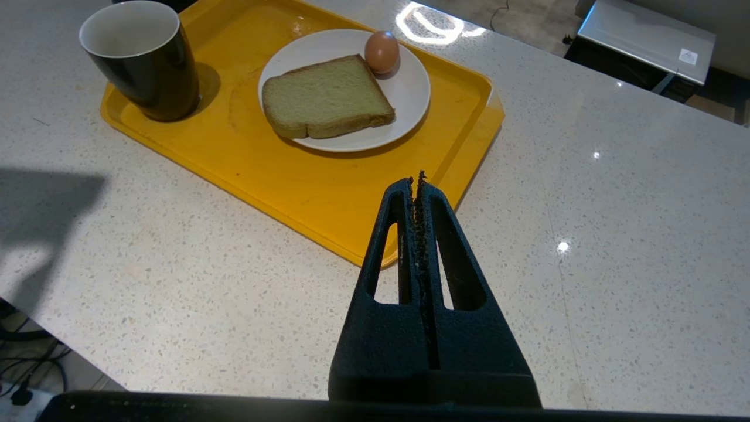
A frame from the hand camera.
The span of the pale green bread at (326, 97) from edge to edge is 13.5 cm.
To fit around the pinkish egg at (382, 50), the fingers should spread 4.2 cm.
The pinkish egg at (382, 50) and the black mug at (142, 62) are 25.2 cm apart.
